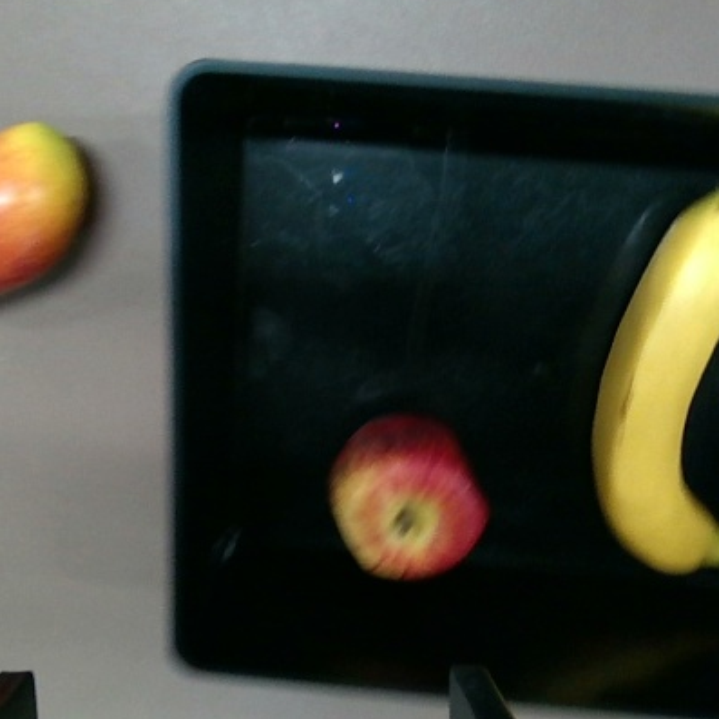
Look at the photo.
Width-wise, the apple @ (408, 495) comes in at 2.5 inches.
The z-distance from the camera to the banana @ (667, 402) is 12.4 inches.
Seen from the camera, the apple @ (408, 495) lies at a depth of 12.1 inches.
The box @ (431, 249) has a depth from the camera of 13.0 inches.
